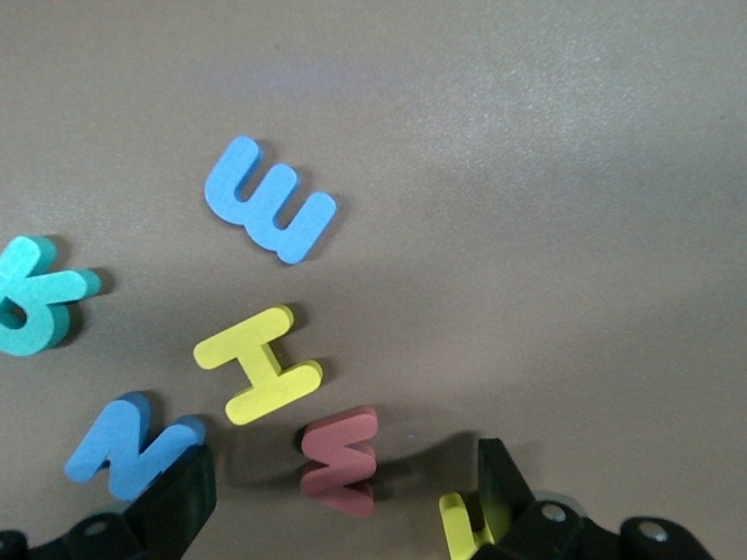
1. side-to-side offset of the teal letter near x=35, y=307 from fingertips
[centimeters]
left by 9.2 centimeters
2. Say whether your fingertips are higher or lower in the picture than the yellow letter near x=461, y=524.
higher
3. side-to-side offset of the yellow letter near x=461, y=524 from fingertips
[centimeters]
right by 3.9 centimeters
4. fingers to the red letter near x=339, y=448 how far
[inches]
0.8 inches
